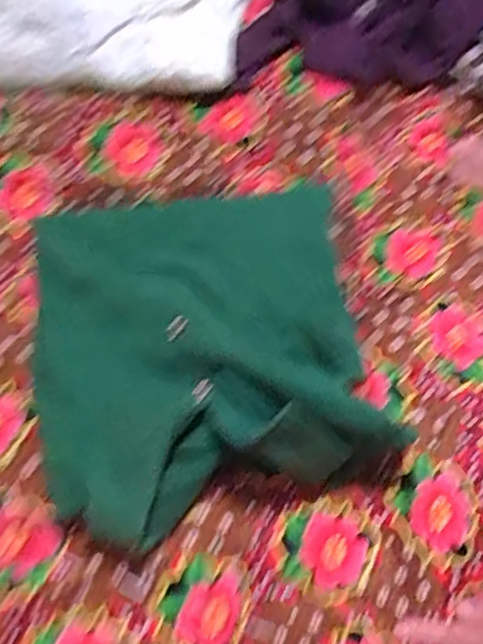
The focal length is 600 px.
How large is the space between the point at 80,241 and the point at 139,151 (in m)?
0.12

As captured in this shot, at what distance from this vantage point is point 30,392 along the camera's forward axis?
495 millimetres

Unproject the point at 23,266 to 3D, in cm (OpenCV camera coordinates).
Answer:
(-19.9, -5.0, 54.5)

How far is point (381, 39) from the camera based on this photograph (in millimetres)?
627

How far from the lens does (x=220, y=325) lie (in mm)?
473

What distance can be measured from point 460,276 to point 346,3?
297 millimetres

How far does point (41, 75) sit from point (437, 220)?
1.354 feet

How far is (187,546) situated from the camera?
0.46 meters

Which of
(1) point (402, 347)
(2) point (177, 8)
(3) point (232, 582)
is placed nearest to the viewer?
(3) point (232, 582)

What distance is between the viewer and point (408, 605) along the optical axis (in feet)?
1.55

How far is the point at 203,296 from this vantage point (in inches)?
19.41

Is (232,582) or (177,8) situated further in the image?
(177,8)

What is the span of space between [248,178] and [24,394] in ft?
0.92

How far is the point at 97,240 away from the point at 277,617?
13.88 inches

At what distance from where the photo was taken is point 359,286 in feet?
1.85

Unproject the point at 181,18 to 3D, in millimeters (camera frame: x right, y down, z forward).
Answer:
(-59, -298, 602)

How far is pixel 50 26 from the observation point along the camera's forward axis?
0.57 meters

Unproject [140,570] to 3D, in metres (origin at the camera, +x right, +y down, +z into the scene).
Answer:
(-0.078, 0.191, 0.448)

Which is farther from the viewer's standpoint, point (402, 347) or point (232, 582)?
point (402, 347)

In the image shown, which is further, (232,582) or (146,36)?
(146,36)

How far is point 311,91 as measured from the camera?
0.59m

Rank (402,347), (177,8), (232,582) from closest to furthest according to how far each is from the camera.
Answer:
(232,582) → (402,347) → (177,8)

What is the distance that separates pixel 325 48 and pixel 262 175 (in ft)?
0.52
